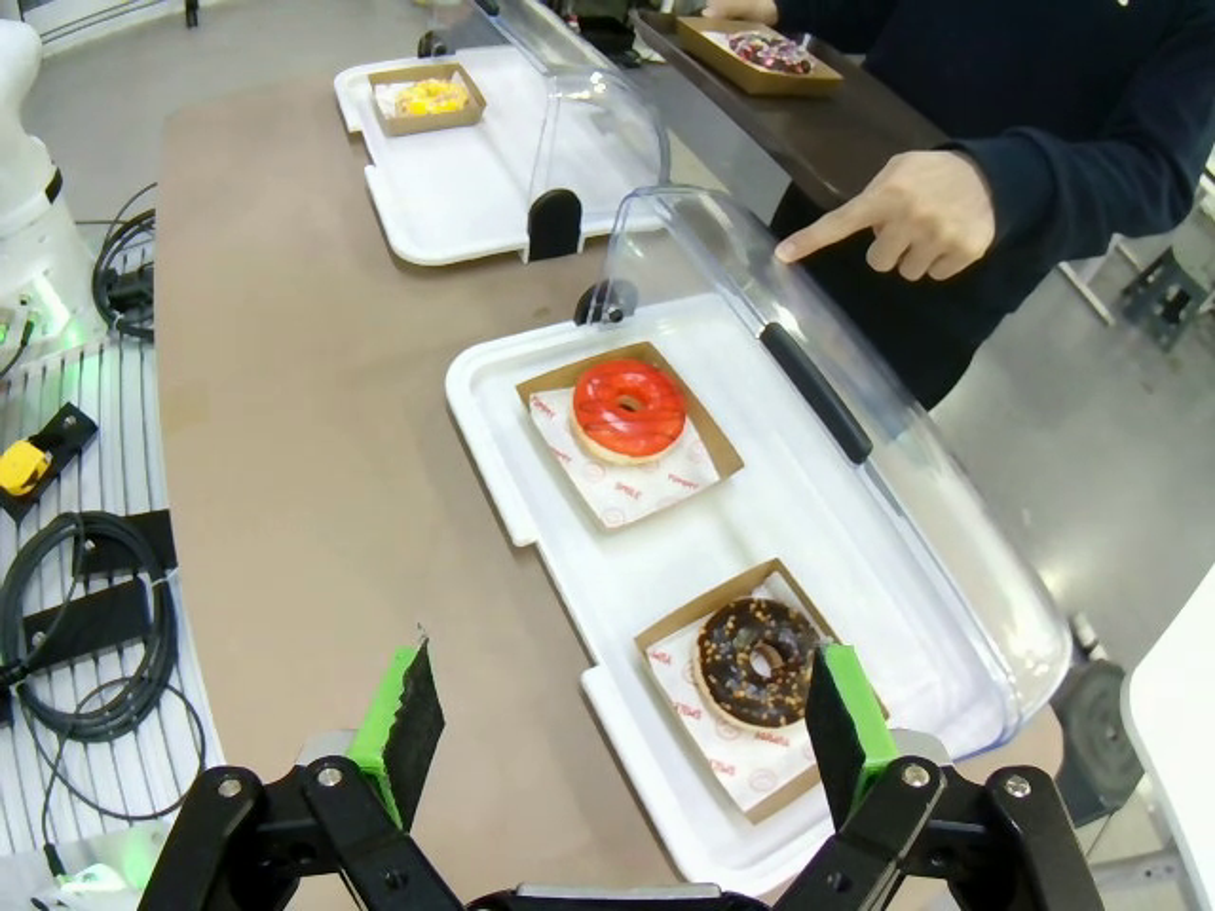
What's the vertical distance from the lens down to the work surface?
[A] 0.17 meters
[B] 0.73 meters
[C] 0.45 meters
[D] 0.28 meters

[C]

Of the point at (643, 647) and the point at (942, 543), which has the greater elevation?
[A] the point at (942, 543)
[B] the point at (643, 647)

[A]

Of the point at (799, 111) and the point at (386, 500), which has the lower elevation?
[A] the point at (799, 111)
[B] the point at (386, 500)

[B]

